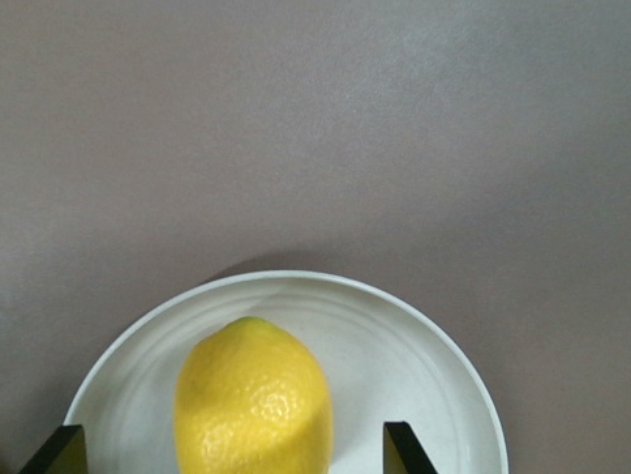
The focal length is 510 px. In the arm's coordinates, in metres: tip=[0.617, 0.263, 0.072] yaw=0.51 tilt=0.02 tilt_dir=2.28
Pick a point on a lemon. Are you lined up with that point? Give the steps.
Lemon: at (253, 406)
Going straight down, the gripper lands at: (238, 412)
Gap right in the picture ~ 0.005 m
Gap up in the picture ~ 0.002 m
Picture right, in the arm's axes = (cos(yaw), sin(yaw)) = (cos(0.51), sin(0.51)) = (0.873, 0.488)
Picture up, in the arm's axes = (-sin(yaw), cos(yaw)) = (-0.488, 0.873)
Move = gap right * picture right + gap up * picture up = 0.005 * (0.873, 0.488) + 0.002 * (-0.488, 0.873) = (0.003, 0.004) m
Goal = tip + move = (0.617, 0.263) + (0.003, 0.004) = (0.620, 0.267) m
Length of the move = sqrt(0.003**2 + 0.004**2) = 0.005 m
Lined up (within 0.02 m)? 0.005 < 0.02, so yes
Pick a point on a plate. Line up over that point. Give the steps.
Plate: at (391, 367)
Going straight down, the gripper lands at: (238, 412)
Gap right in the picture ~ 0.067 m
Gap up in the picture ~ -0.003 m
Picture right, in the arm's axes = (cos(yaw), sin(yaw)) = (cos(0.51), sin(0.51)) = (0.873, 0.488)
Picture up, in the arm's axes = (-sin(yaw), cos(yaw)) = (-0.488, 0.873)
Move = gap right * picture right + gap up * picture up = 0.067 * (0.873, 0.488) + (-0.003) * (-0.488, 0.873) = (0.060, 0.030) m
Goal = tip + move = (0.617, 0.263) + (0.060, 0.030) = (0.677, 0.293) m
Length of the move = sqrt(0.060**2 + 0.030**2) = 0.067 m
Lined up before moving (within 0.02 m)? 0.067 >= 0.02, so no
